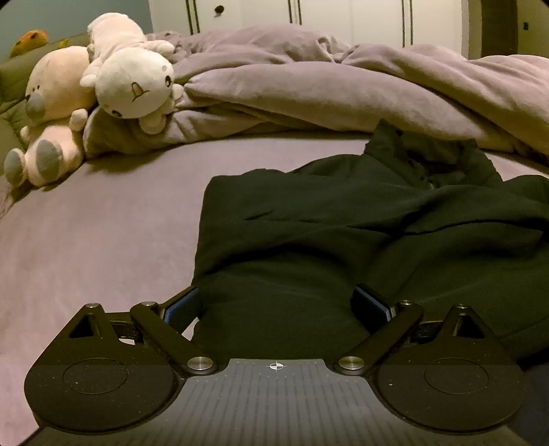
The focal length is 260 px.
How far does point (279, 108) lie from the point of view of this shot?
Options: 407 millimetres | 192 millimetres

407 millimetres

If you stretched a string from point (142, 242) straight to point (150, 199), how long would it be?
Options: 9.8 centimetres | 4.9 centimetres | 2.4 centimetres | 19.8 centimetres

9.8 centimetres

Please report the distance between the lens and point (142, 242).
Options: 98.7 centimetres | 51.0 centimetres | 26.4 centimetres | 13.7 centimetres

26.4 centimetres

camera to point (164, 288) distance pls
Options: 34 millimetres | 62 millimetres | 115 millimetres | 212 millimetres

212 millimetres

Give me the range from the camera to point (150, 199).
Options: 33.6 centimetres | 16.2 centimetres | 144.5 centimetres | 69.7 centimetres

33.6 centimetres

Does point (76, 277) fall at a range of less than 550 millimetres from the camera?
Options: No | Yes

Yes

